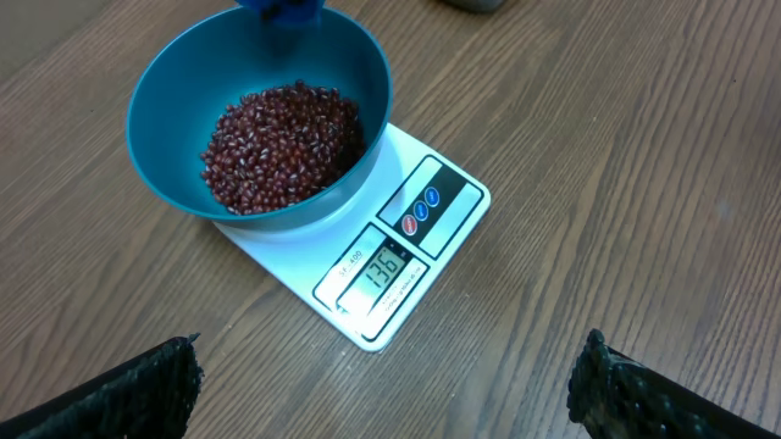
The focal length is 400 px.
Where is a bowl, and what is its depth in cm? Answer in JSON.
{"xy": [165, 99], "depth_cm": 26.9}
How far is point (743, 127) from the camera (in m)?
0.330
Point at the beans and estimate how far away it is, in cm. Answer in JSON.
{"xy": [283, 145], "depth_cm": 27.8}
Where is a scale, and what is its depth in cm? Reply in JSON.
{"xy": [305, 264], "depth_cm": 28.3}
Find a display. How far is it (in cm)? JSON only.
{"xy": [385, 265], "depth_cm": 28.3}
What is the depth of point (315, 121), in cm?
28.7
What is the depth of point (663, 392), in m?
0.069
